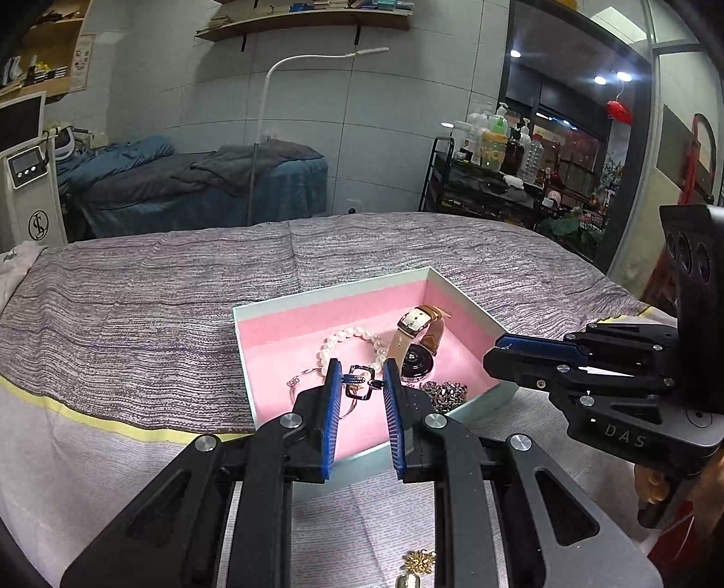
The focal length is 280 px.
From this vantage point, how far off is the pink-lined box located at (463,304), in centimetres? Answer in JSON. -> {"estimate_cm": 25.1}
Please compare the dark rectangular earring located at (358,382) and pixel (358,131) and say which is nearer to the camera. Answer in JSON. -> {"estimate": "dark rectangular earring located at (358,382)"}
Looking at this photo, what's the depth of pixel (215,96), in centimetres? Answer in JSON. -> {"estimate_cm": 123.0}
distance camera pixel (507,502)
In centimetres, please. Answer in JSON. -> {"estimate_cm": 5.2}
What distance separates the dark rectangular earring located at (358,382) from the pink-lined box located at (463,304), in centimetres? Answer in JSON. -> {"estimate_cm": 16.4}
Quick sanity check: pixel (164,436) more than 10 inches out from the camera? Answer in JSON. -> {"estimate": false}
